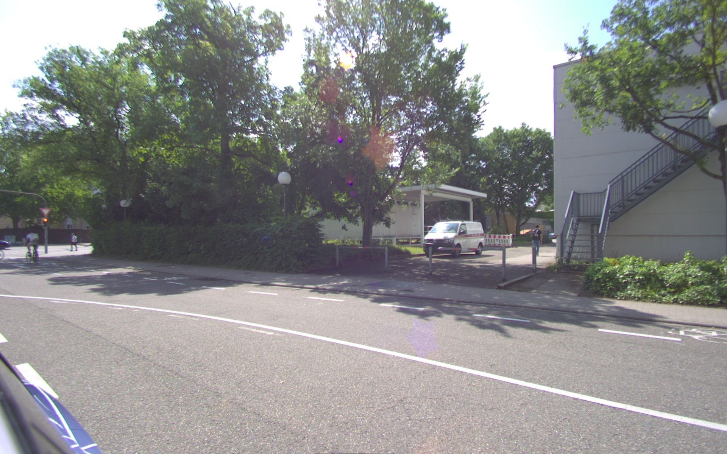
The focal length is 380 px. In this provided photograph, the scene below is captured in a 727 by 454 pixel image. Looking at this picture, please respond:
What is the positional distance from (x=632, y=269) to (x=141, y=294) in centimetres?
1214

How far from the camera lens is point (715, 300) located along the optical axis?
726 centimetres

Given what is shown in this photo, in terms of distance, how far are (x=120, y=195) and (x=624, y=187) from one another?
3198 centimetres

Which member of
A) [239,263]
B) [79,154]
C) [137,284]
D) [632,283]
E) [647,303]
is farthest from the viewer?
[79,154]

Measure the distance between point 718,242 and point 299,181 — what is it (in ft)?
58.5

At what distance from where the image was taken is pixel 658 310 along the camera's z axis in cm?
706

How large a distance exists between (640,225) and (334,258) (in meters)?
11.3

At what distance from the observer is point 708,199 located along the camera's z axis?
12.4 m

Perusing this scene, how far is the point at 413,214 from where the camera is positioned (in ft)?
127

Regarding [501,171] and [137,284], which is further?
[501,171]

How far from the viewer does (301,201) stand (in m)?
18.3

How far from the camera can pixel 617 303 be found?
7497mm

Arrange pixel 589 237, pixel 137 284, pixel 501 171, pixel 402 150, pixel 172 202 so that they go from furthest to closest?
pixel 501 171
pixel 402 150
pixel 172 202
pixel 589 237
pixel 137 284

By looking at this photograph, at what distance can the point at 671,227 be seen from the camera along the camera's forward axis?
13.0 meters

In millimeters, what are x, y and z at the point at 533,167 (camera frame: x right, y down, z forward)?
(18953, -6107, 40792)

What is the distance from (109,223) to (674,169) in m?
31.7

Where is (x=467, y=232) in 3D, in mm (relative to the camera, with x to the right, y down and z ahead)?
(6042, 351, 20917)

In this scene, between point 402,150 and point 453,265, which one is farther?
point 402,150

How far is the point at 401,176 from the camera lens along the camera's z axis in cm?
1835

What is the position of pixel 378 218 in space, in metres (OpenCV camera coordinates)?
(1.09, -0.35, 20.25)

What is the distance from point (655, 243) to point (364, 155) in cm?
1068

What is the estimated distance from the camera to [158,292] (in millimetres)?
10231

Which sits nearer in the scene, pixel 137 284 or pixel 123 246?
pixel 137 284
